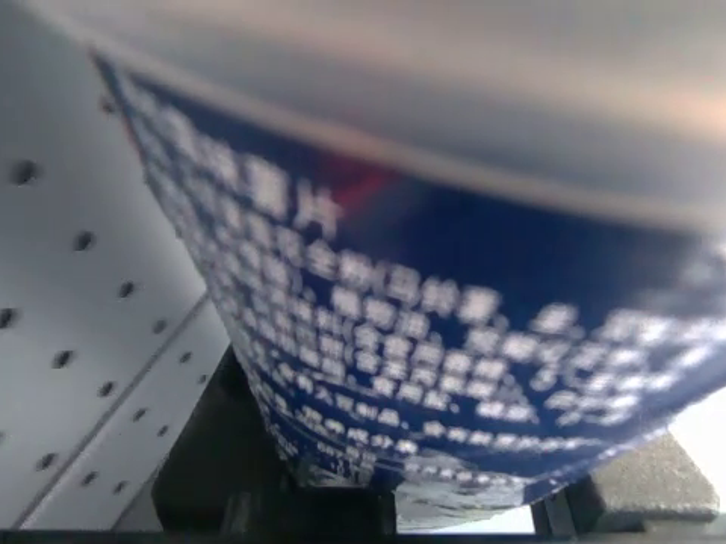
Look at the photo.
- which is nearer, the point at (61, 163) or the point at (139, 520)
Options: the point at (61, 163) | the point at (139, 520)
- the point at (61, 163)
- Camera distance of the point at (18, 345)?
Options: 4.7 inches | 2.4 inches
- 4.7 inches
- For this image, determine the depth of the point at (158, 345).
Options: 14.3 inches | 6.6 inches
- 6.6 inches
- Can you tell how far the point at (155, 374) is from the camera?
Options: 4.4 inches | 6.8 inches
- 6.8 inches
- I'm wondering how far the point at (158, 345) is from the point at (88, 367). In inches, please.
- 1.1 inches
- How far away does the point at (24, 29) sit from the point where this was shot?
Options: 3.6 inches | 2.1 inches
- 3.6 inches
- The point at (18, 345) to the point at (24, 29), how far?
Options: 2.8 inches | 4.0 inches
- 2.8 inches
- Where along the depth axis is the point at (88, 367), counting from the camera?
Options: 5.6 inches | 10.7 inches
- 5.6 inches
